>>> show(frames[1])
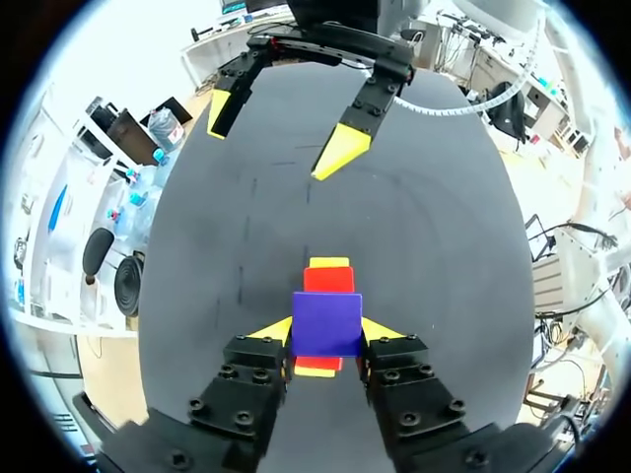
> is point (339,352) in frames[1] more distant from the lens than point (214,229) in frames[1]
no
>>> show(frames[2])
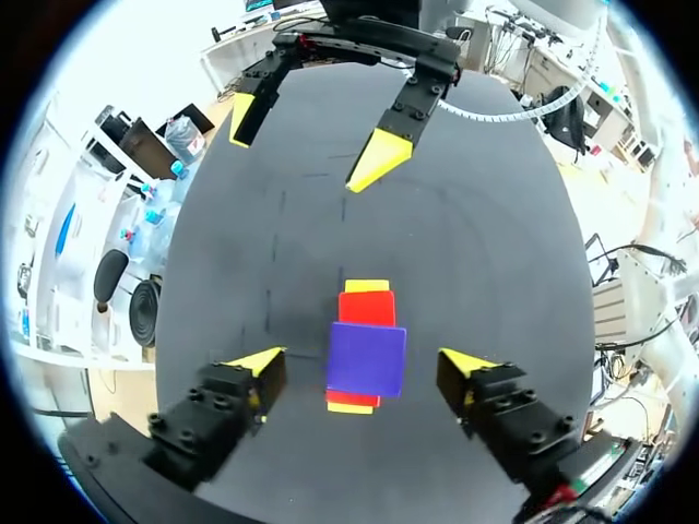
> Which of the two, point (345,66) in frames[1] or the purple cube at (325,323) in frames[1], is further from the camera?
point (345,66) in frames[1]
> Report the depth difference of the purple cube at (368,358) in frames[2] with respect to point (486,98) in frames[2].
-232 millimeters
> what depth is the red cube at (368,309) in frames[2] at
123 millimeters
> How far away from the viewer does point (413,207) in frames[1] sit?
265 millimeters
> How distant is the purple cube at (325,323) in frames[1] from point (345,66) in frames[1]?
601 millimeters
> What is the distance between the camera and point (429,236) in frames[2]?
259 millimeters
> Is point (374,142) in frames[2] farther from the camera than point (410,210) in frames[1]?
no
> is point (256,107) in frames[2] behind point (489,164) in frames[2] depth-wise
no
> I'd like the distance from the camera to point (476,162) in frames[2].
289 millimeters
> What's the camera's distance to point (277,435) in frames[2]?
202 millimeters
